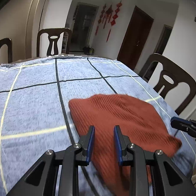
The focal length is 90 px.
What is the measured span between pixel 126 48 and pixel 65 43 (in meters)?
2.011

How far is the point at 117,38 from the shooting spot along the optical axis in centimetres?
205.0

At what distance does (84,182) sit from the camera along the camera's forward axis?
9.7 centimetres

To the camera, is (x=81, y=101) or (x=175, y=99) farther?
(x=175, y=99)

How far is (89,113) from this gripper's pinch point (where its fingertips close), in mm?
46

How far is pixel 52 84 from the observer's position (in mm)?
252

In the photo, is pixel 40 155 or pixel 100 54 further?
pixel 100 54

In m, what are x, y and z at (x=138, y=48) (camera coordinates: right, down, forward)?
(1.262, -1.617, 2.445)

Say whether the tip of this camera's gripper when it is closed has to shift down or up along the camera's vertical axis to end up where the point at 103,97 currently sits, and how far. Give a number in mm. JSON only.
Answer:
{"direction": "up", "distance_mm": 43}

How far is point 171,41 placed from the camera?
2.846 feet

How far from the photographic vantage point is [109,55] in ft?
7.968

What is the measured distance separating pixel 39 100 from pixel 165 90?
624 millimetres

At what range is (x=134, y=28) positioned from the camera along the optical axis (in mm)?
1853

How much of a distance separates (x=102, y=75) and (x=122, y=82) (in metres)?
0.082

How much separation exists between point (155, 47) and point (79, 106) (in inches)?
117.29

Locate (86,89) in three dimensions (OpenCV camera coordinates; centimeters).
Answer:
(-3.4, -2.5, 26.8)

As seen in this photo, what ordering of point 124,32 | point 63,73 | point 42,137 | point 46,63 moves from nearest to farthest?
point 42,137
point 63,73
point 46,63
point 124,32

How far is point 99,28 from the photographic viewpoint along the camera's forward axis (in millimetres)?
2541

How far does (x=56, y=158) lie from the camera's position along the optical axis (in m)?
0.062

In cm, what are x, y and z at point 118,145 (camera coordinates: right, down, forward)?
(2.0, 4.7, 8.0)

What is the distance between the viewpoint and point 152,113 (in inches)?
7.87

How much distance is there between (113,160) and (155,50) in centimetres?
300.4

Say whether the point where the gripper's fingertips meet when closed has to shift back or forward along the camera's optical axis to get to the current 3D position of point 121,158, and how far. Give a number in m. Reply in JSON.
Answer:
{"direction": "back", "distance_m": 0.063}

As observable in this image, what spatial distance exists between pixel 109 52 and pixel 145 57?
1.162 m

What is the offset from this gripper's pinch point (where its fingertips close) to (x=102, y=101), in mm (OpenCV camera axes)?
(1, -34, 70)

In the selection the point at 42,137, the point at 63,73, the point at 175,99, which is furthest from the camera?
the point at 175,99

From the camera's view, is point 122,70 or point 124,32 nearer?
point 122,70
